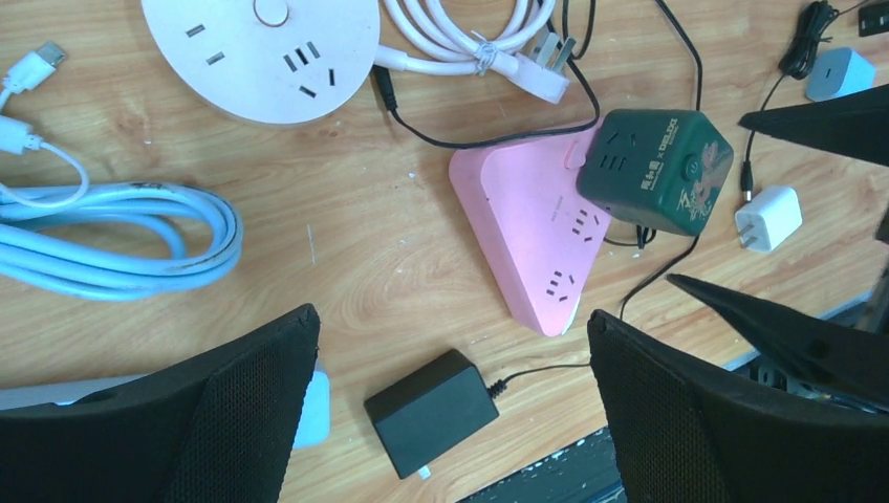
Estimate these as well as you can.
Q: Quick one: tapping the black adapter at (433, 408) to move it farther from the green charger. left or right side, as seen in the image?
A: right
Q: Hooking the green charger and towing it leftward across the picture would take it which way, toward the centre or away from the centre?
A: toward the centre
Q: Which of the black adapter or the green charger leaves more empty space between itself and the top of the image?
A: the black adapter
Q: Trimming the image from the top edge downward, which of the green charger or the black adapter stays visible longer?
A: the black adapter
